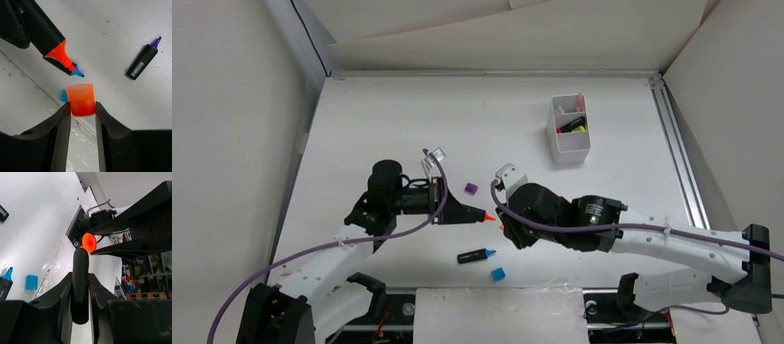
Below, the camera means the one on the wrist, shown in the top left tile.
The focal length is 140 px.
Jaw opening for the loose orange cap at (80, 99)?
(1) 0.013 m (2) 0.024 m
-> (2)
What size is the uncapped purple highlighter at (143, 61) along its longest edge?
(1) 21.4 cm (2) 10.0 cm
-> (2)
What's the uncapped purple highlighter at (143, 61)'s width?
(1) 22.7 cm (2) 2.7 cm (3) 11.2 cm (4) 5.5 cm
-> (2)
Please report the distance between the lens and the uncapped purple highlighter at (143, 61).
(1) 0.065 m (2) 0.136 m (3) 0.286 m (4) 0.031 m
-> (3)
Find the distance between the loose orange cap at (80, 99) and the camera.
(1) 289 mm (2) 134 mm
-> (2)
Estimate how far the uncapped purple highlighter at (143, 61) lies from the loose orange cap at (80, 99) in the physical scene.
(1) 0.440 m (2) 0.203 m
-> (2)
